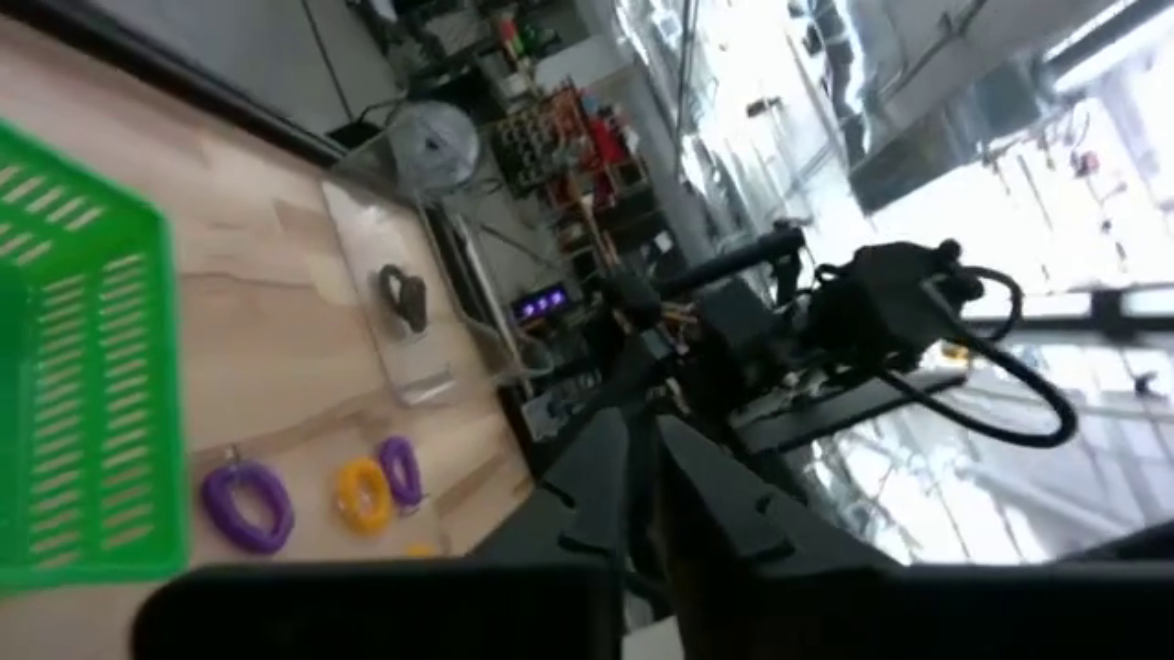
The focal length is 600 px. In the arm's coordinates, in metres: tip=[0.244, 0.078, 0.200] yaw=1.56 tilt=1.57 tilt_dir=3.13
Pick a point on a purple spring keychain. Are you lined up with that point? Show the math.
Purple spring keychain: pixel (254, 539)
Spot straight below the gripper: left of the picture
Gap right in the picture ~ 0.060 m
Gap up in the picture ~ 0.169 m
Picture right, in the arm's axes = (cos(yaw), sin(yaw)) = (cos(1.56), sin(1.56)) = (0.011, 1.000)
Picture up, in the arm's axes = (-sin(yaw), cos(yaw)) = (-1.000, 0.011)
Move = gap right * picture right + gap up * picture up = 0.060 * (0.011, 1.000) + 0.169 * (-1.000, 0.011) = (-0.168, 0.062) m
Goal = tip + move = (0.244, 0.078) + (-0.168, 0.062) = (0.076, 0.140) m
Distance to move = sqrt((-0.168)**2 + 0.062**2) = 0.179 m
Lined up (within 0.02 m)? 0.179 >= 0.02, so no
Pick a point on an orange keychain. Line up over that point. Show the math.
Orange keychain: pixel (364, 494)
Spot straight below the gripper: left of the picture
Gap right in the picture ~ 0.114 m
Gap up in the picture ~ 0.289 m
Picture right, in the arm's axes = (cos(yaw), sin(yaw)) = (cos(1.56), sin(1.56)) = (0.011, 1.000)
Picture up, in the arm's axes = (-sin(yaw), cos(yaw)) = (-1.000, 0.011)
Move = gap right * picture right + gap up * picture up = 0.114 * (0.011, 1.000) + 0.289 * (-1.000, 0.011) = (-0.288, 0.117) m
Goal = tip + move = (0.244, 0.078) + (-0.288, 0.117) = (-0.044, 0.195) m
Distance to move = sqrt((-0.288)**2 + 0.117**2) = 0.311 m
Lined up already (within 0.02 m)? 0.311 >= 0.02, so no
